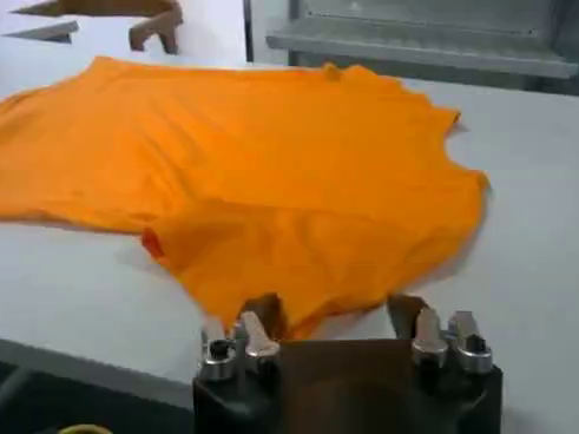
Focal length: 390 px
Tell me: point <434, 192> or point <476, 293>, which is nearer the camera?
=> point <476, 293>
Camera-to-point <142, 109> range, in m?
=> 0.469 m
Next, the distance between point <143, 57> and point <79, 251>. Measure in m.
=> 0.500 m
Camera-to-point <79, 251> range, in m?
=> 0.267 m
Which is closer to the camera if you compare point <65, 295> and point <143, 57>?
=> point <65, 295>
camera to point <393, 225> distance pls
Measure in m.
=> 0.286 m
